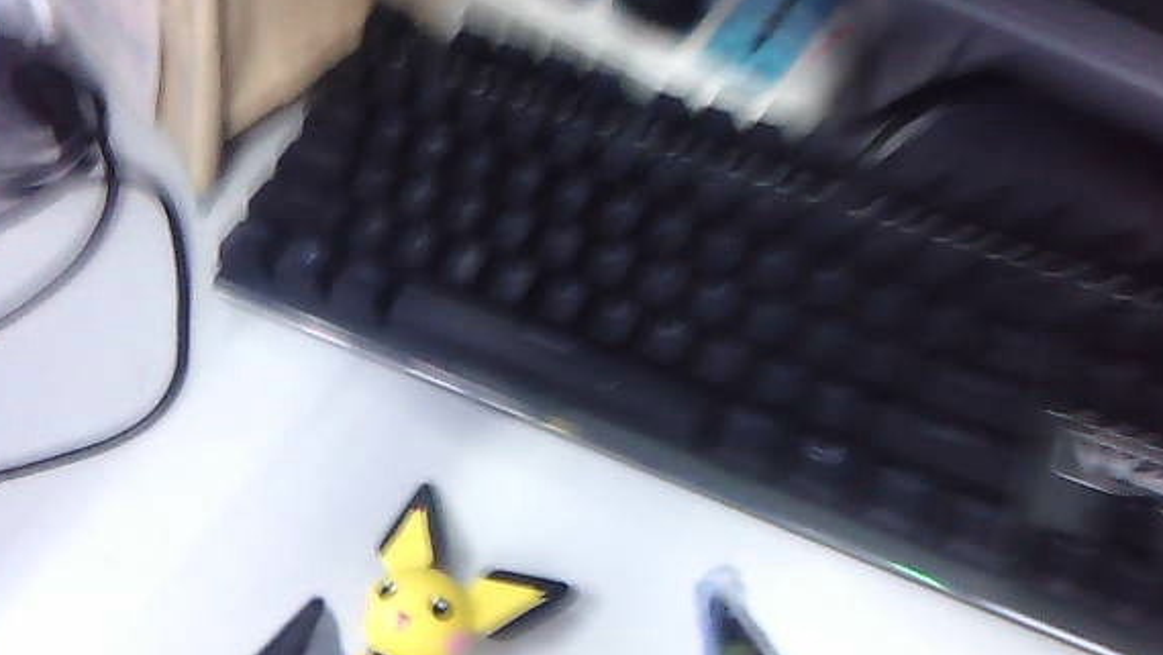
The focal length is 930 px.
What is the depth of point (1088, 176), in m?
0.323
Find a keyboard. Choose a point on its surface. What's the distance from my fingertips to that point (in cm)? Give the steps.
Where the fingertips would meet: at (518, 609), depth ~ 9.6 cm
Keyboard: at (727, 303), depth ~ 31.5 cm
Forward = object depth - fingertip depth = 31.5 - 9.6 = 21.9 cm
Right of the fingertips ~ 5.0 cm
Down from the fingertips ~ -1.9 cm
Total distance = sqrt(forward**2 + right**2 + down**2) = sqrt(21.9**2 + 5.0**2 + (-1.9)**2) = 22.5 cm
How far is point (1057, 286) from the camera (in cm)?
30.7
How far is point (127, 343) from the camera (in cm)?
35.7
